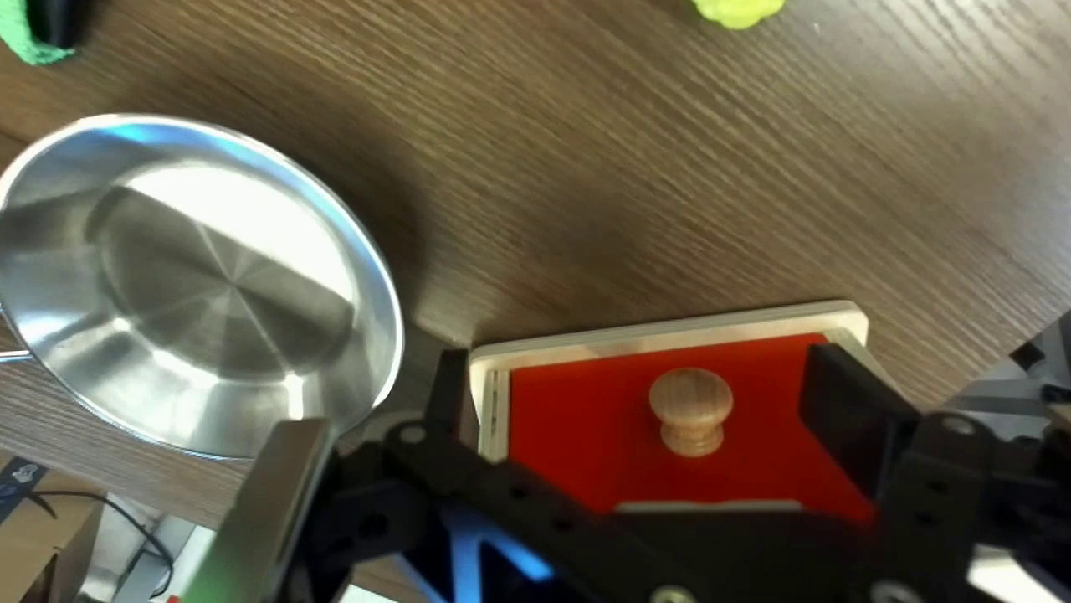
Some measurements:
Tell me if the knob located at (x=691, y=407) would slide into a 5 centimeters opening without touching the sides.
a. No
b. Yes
b. Yes
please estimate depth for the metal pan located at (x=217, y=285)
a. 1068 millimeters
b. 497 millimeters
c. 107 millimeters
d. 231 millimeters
d. 231 millimeters
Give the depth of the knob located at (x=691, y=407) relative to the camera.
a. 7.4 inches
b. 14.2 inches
a. 7.4 inches
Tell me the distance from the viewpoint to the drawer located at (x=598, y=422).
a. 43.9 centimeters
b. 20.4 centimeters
b. 20.4 centimeters
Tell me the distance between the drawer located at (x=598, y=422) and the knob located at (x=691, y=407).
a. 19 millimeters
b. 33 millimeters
b. 33 millimeters
